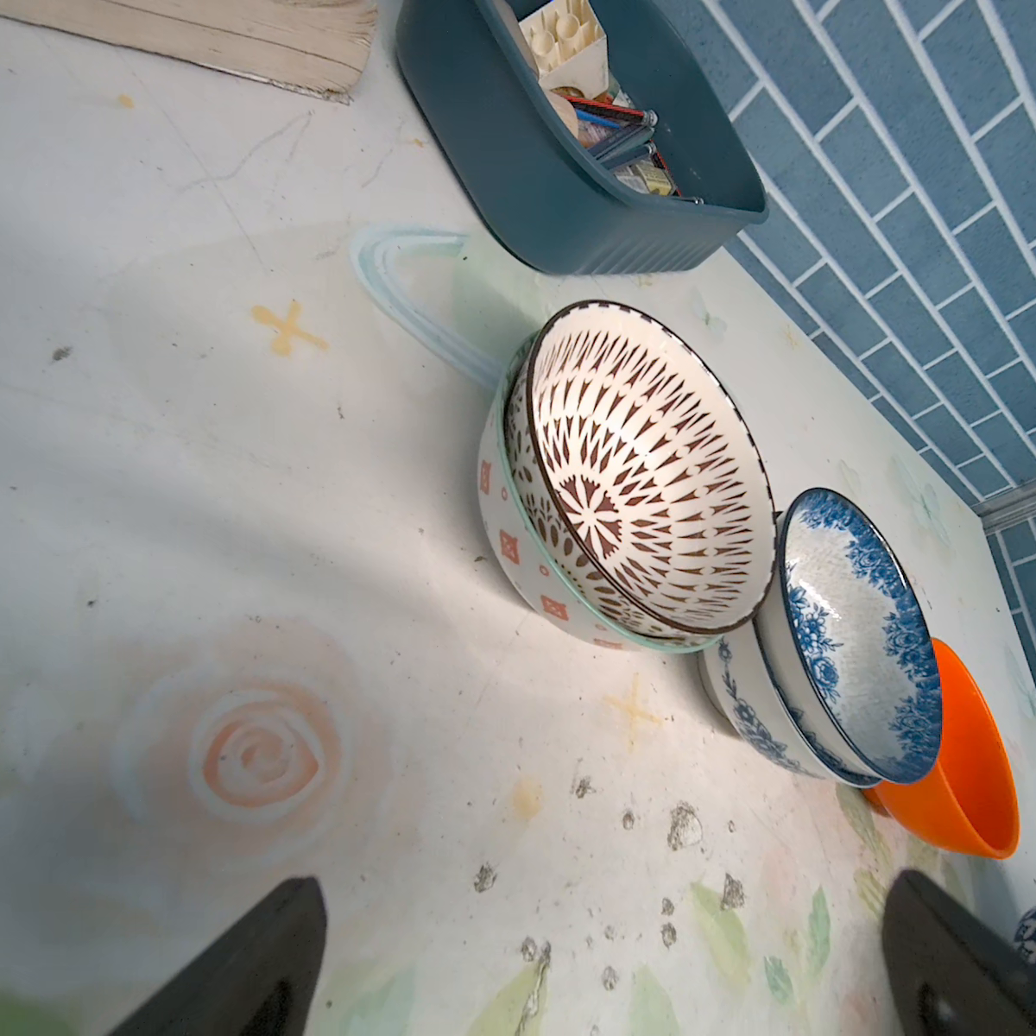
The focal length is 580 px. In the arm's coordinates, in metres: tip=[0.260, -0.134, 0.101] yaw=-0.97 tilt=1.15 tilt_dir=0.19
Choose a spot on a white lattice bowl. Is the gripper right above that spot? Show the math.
White lattice bowl: pixel (643, 484)
Where the gripper would land: (369, 893)
Offset right in the picture ≈ 0.080 m
Offset up in the picture ≈ 0.147 m
Picture right, in the arm's axes = (cos(yaw), sin(yaw)) = (cos(-0.97), sin(-0.97)) = (0.565, -0.825)
Picture up, in the arm's axes = (-sin(yaw), cos(yaw)) = (0.825, 0.565)
Move = offset right × picture right + offset up × picture up = 0.080 × (0.565, -0.825) + 0.147 × (0.825, 0.565) = (0.166, 0.017) m
Goal = tip + move = (0.260, -0.134) + (0.166, 0.017) = (0.426, -0.117) m
Length of the move = √(0.166² + 0.017²) = 0.167 m
Lined up (within 0.02 m)? 0.167 ≥ 0.02, so no
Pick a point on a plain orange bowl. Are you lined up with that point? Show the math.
Plain orange bowl: pixel (965, 770)
Where the gripper would land: (369, 893)
Offset right in the picture ≈ 0.315 m
Offset up in the picture ≈ 0.060 m
Picture right, in the arm's axes = (cos(yaw), sin(yaw)) = (cos(-0.97), sin(-0.97)) = (0.565, -0.825)
Picture up, in the arm's axes = (-sin(yaw), cos(yaw)) = (0.825, 0.565)
Move = offset right × picture right + offset up × picture up = 0.315 × (0.565, -0.825) + 0.060 × (0.825, 0.565) = (0.227, -0.226) m
Goal = tip + move = (0.260, -0.134) + (0.227, -0.226) = (0.487, -0.360) m
Length of the move = √(0.227² + (-0.226)²) = 0.320 m
Lined up (within 0.02 m)? 0.320 ≥ 0.02, so no
